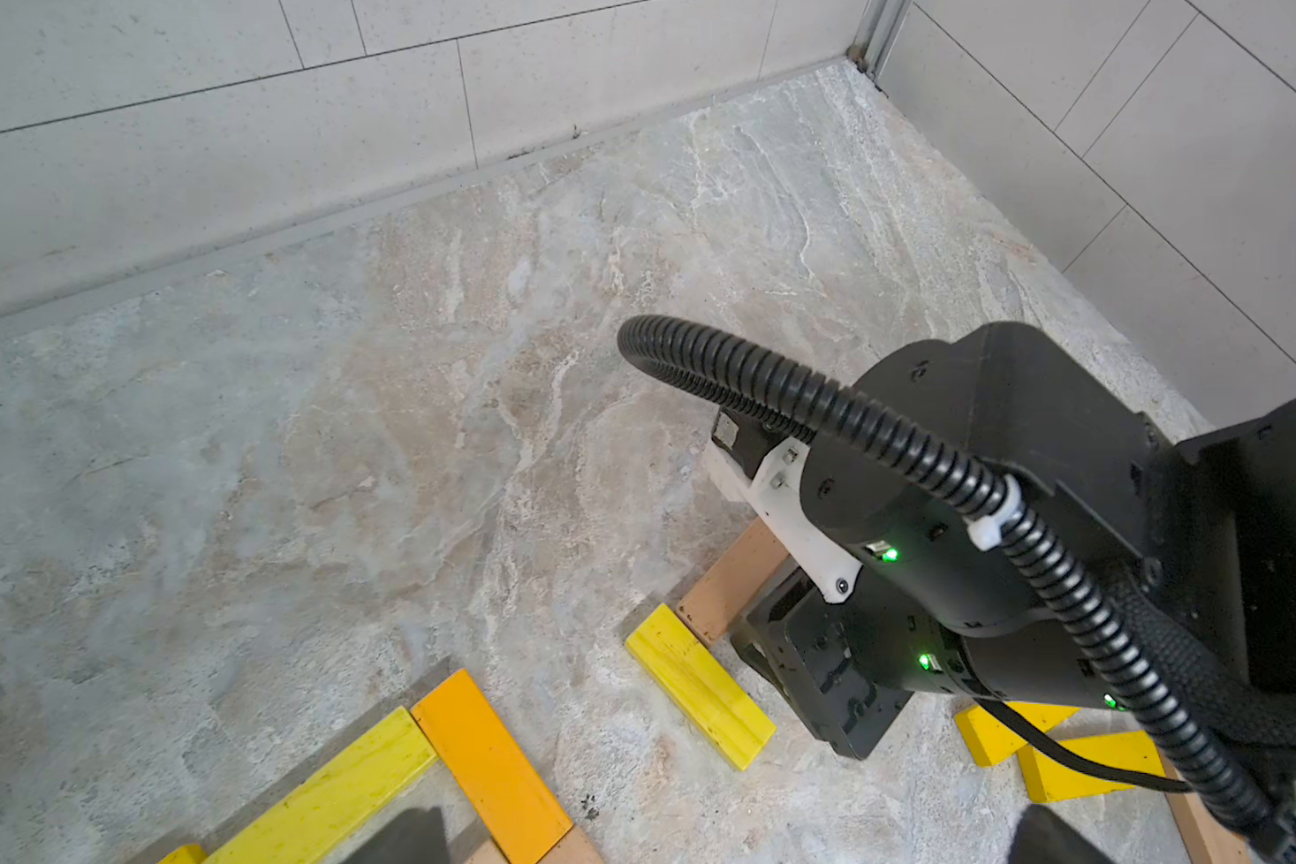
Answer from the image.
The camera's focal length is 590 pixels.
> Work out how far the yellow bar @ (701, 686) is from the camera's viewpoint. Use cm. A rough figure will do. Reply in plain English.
The depth of the yellow bar @ (701, 686) is 32 centimeters.
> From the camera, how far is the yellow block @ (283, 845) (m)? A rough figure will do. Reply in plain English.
Seen from the camera, the yellow block @ (283, 845) lies at a depth of 0.25 meters.
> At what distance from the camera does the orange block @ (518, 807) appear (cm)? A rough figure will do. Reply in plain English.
The estimated depth of the orange block @ (518, 807) from the camera is 27 centimeters.
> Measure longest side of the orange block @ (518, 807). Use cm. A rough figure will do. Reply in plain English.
The estimated length of the orange block @ (518, 807) is 9 centimeters.
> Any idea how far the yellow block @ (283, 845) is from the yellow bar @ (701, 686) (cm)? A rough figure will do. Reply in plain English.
As the crow flies, the yellow block @ (283, 845) to the yellow bar @ (701, 686) is 19 centimeters.
